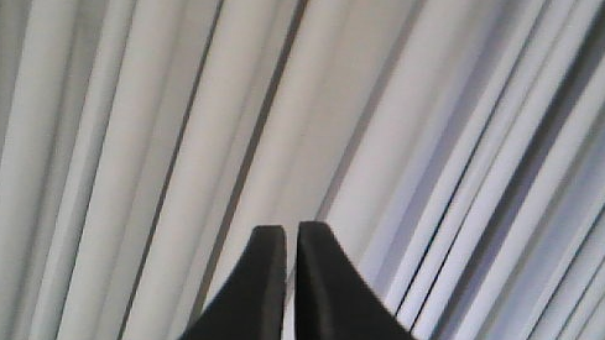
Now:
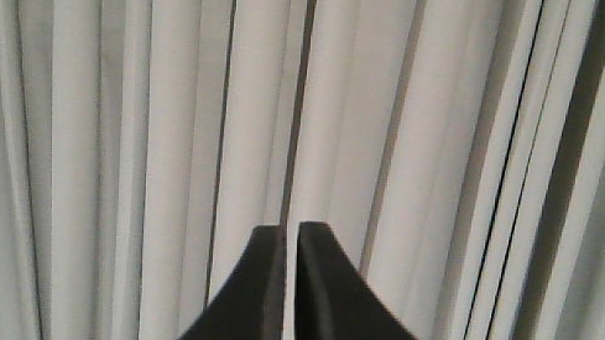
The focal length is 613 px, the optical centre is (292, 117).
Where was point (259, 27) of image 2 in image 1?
[243, 24]
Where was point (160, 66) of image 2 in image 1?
[137, 42]
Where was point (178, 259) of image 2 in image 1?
[120, 227]
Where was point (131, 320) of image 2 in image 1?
[62, 276]
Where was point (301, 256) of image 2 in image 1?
on the gripper
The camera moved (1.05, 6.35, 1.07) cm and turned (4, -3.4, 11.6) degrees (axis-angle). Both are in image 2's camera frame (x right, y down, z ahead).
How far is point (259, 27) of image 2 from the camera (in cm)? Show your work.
Same point in image 1: (243, 24)
Lens distortion: small
Without the rotation = (243, 24) rotated by (-4, 3.4, -11.6) degrees = (266, 75)
Disparity in y = 75 - 27 = 48 px
Pixels from centre = 75 - 117 = -42 px
Depth = (focal length · move down - pixels from centre · move ahead) / disparity = (613 · 6.35 - (-42) · 1.07) / 48 = (3892.55 - (-44.94)) / 48 = 3937.49 / 48 = 82.0 cm
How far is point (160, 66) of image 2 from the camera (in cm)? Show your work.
Same point in image 1: (137, 42)
Lens distortion: small
Without the rotation = (137, 42) rotated by (-4, 3.4, -11.6) degrees = (168, 114)
Disparity in y = 114 - 66 = 48 px
Pixels from centre = 114 - 117 = -3 px
Depth = (focal length · move down - pixels from centre · move ahead) / disparity = (613 · 6.35 - (-3) · 1.07) / 48 = (3892.55 - (-3.21)) / 48 = 3895.76 / 48 = 81.2 cm
